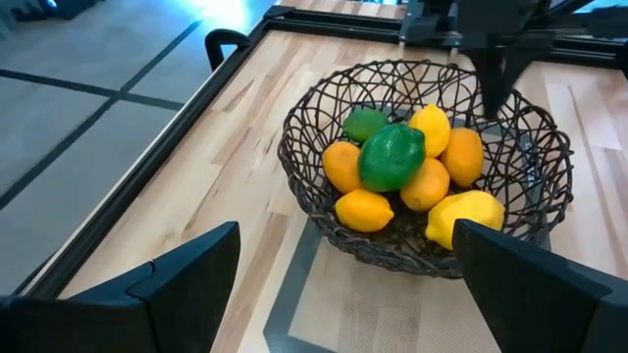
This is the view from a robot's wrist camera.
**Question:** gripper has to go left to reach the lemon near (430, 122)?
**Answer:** no

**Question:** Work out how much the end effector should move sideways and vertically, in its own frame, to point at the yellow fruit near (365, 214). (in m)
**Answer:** right 0.045 metres, down 0.107 metres

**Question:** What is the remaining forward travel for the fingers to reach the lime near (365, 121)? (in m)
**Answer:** 0.347 metres

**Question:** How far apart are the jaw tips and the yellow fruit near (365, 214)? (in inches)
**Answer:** 10.3 inches

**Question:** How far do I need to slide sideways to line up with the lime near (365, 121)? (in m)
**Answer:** right 0.056 metres

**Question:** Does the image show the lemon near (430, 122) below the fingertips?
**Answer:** no

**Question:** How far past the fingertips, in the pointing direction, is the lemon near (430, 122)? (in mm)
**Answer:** 299 millimetres

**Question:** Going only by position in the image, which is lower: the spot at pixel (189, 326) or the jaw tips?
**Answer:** the spot at pixel (189, 326)

